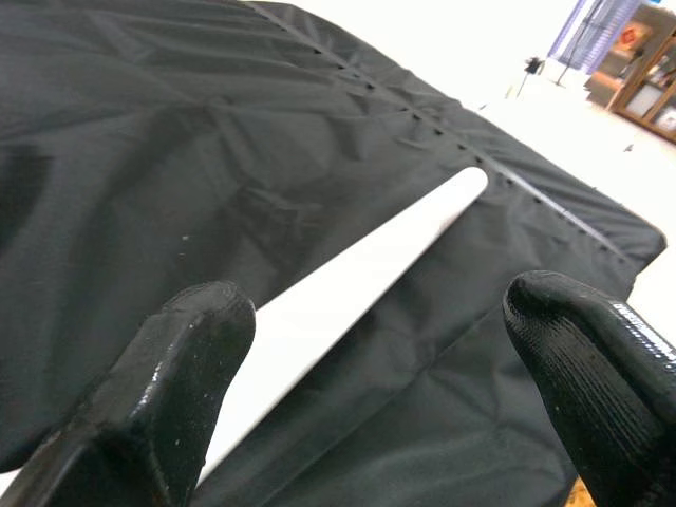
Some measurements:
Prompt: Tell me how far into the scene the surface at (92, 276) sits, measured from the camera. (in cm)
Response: 20.0

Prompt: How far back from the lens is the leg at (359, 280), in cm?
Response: 23.9

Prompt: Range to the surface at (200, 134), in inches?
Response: 12.4

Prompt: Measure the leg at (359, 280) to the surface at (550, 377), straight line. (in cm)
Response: 16.1

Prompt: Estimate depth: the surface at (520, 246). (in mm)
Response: 346

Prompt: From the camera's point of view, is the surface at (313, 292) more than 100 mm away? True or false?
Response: true

